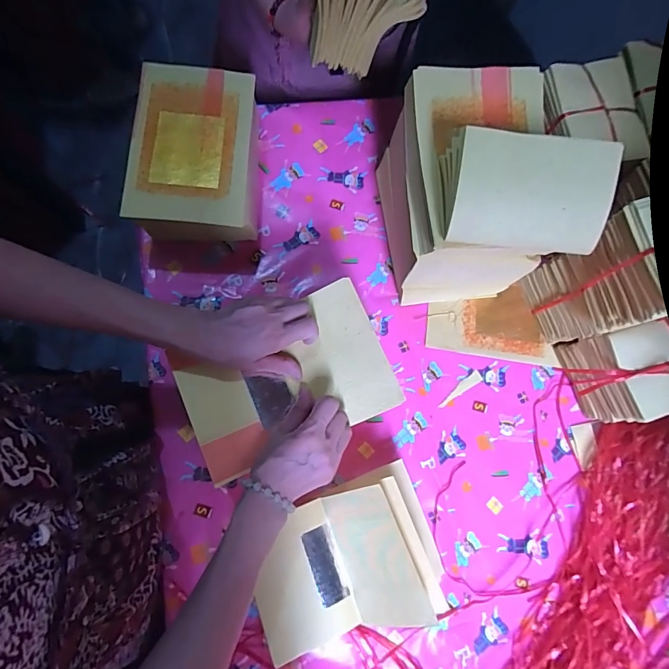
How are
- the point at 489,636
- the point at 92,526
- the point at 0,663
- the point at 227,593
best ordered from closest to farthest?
the point at 0,663
the point at 227,593
the point at 92,526
the point at 489,636

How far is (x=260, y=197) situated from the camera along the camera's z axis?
65.3 cm

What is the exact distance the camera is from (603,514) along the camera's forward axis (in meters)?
0.590

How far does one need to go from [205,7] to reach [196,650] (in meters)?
1.835

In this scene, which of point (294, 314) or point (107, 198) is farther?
point (107, 198)

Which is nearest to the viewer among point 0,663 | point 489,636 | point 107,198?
point 0,663

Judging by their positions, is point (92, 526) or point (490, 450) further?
point (490, 450)

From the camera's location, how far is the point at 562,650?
1.780 feet

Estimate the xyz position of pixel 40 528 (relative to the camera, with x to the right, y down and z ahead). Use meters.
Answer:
(-0.185, 0.122, 0.258)

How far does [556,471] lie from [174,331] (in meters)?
0.573

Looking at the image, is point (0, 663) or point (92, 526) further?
point (92, 526)

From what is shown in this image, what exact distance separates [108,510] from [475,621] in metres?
0.500

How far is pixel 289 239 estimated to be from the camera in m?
0.646

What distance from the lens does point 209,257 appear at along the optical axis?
629 millimetres

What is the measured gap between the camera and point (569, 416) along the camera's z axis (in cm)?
63.1

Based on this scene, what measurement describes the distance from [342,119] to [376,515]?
608 mm

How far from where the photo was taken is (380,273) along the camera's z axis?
0.651 metres

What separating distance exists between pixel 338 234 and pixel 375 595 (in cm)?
50.5

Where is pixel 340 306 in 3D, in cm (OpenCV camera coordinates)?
(0.7, -3.3, 47.3)

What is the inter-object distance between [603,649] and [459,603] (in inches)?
7.58

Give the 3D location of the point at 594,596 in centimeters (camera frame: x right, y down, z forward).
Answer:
(36.0, 36.3, 56.5)

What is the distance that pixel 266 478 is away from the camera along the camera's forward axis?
40.1 cm

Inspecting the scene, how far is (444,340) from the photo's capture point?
640 mm
